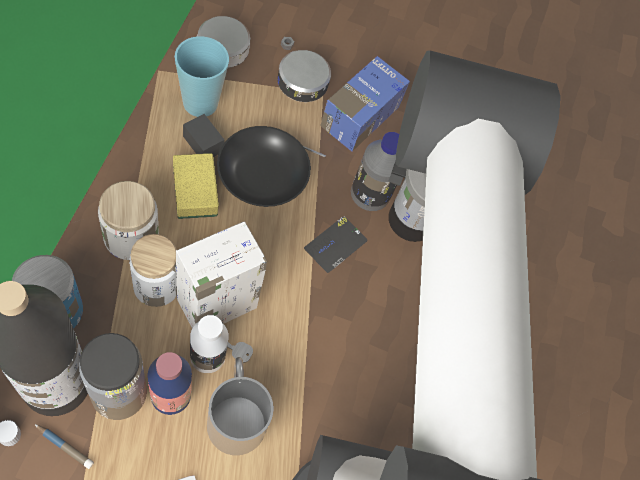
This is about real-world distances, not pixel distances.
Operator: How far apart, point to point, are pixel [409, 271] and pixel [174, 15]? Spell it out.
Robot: One thousand six hundred thirty millimetres
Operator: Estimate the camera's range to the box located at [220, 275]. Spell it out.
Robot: Nine hundred fifty-five millimetres
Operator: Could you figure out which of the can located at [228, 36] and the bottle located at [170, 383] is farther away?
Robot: The can
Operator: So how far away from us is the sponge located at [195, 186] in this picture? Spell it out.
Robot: One thousand one hundred fifty-one millimetres
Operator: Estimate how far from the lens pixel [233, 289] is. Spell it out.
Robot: Nine hundred ninety-eight millimetres
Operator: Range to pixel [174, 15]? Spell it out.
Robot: Two thousand four hundred ninety-six millimetres
